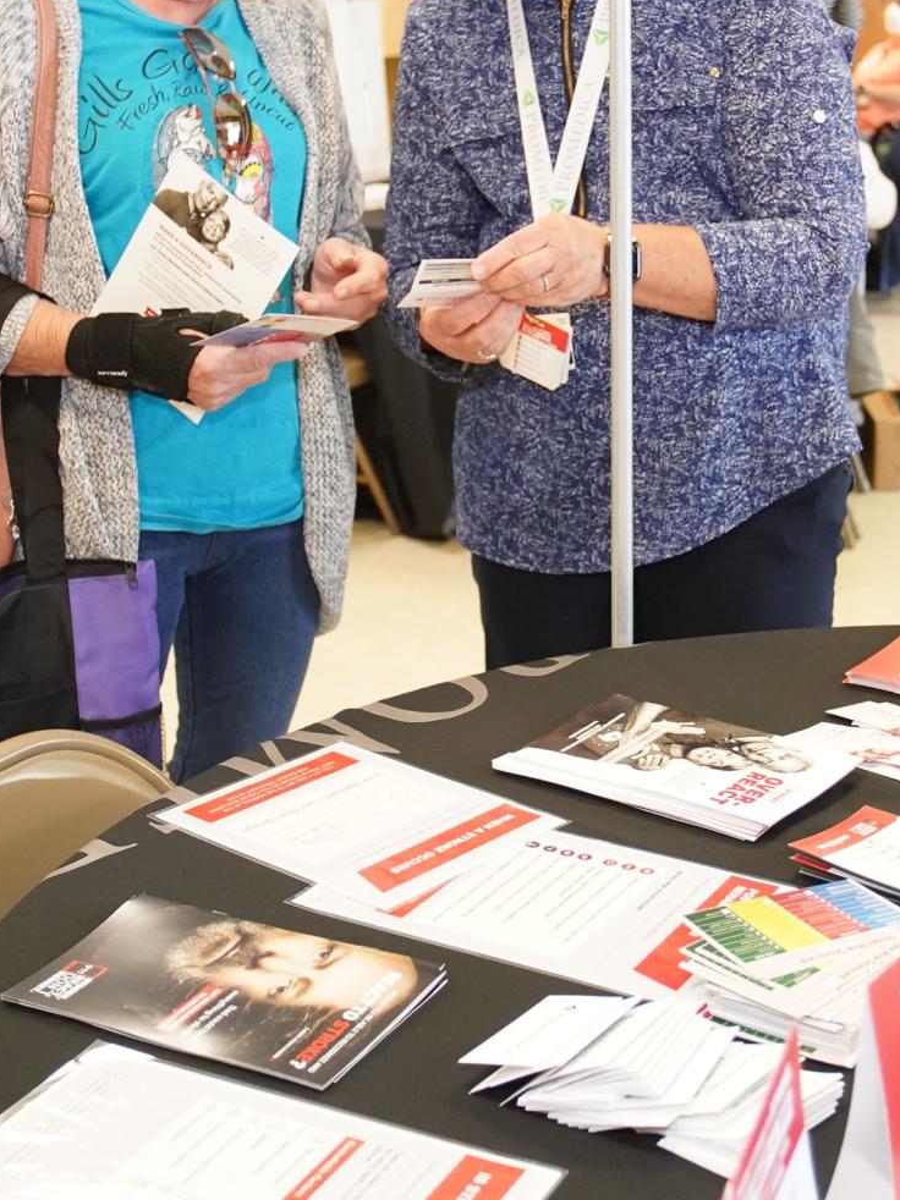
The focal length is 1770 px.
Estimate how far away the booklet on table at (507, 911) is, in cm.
115.7
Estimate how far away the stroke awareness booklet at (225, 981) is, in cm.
105.8
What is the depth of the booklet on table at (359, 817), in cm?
128.1
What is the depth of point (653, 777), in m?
1.347
